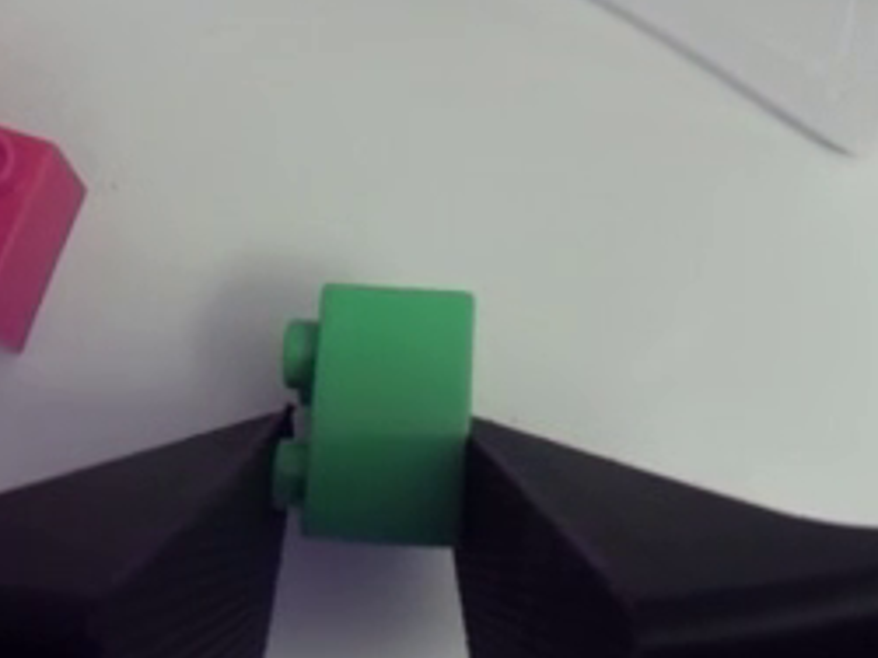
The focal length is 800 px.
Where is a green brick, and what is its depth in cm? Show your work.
Location: (390, 404)
Endpoints: (363, 539), (386, 288)
Span in the image = √((386 - 363)² + (539 - 288)²) = 252 px
Physical span ≈ 3.2 cm
Depth = focal length × physical span / span in the image = 800 × 3.2 / 252 = 10.2 cm
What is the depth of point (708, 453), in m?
0.12
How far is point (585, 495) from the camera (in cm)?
6.5
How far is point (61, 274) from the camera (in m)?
0.13
